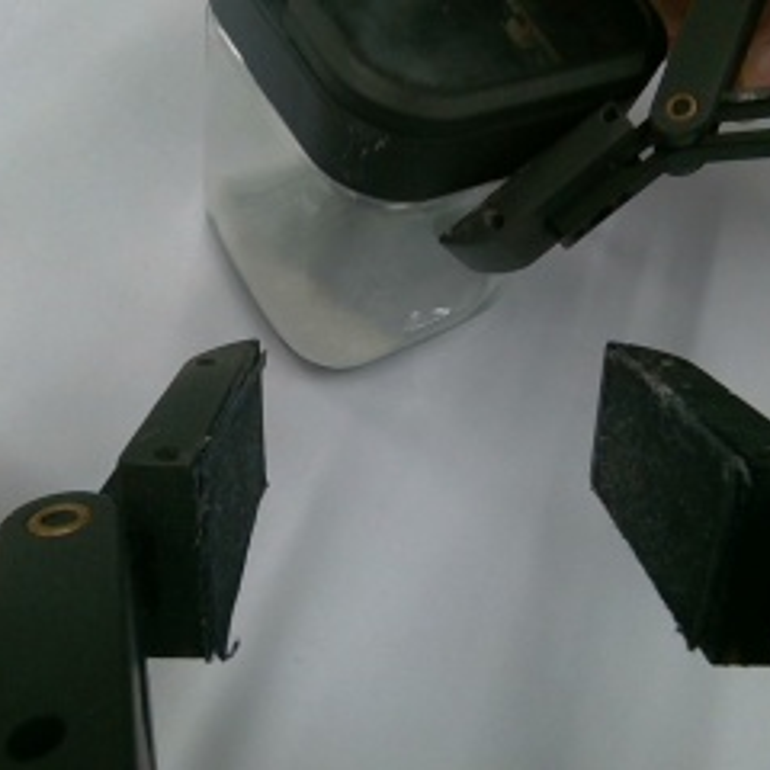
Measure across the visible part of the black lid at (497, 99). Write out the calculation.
Actual span ≈ 7.3 cm
Opposite edges: (267, 99), (630, 99)
Span in the image = 630 - 267 = 363 px
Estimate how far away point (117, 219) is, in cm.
19.1
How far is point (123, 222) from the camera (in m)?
0.190
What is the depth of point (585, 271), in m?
0.217
